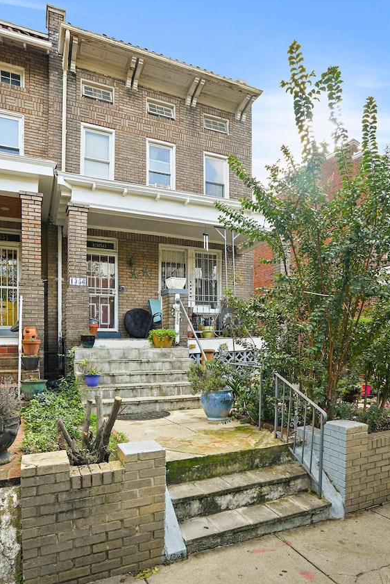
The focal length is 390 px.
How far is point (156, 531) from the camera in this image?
9.15 feet

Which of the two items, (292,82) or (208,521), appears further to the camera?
(292,82)

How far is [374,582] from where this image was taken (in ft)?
8.58

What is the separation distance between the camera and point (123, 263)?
33.1 ft

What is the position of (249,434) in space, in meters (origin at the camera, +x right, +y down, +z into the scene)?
(0.63, 1.64, 4.46)

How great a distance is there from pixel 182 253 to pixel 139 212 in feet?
8.39

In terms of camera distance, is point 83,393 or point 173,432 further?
point 83,393

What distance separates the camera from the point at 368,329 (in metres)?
4.47

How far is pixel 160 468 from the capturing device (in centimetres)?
284

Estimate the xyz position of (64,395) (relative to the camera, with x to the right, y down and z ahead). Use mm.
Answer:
(-1987, 1576, 5809)

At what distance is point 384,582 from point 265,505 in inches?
42.5

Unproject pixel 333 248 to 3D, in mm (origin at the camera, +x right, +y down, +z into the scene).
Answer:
(1414, -443, 3981)

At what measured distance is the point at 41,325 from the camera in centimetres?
706

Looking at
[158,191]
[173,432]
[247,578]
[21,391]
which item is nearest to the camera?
[247,578]

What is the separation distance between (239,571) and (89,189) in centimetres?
732

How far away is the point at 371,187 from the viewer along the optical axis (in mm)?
4031

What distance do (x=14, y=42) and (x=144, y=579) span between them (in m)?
10.7

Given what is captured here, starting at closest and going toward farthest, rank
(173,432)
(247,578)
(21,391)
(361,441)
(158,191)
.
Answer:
(247,578), (361,441), (173,432), (21,391), (158,191)

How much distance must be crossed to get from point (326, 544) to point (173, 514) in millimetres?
1266

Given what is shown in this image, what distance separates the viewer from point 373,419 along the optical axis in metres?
4.37

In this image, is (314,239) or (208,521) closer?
(208,521)

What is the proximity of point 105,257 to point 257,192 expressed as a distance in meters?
6.36

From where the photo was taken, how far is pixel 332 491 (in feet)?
12.1
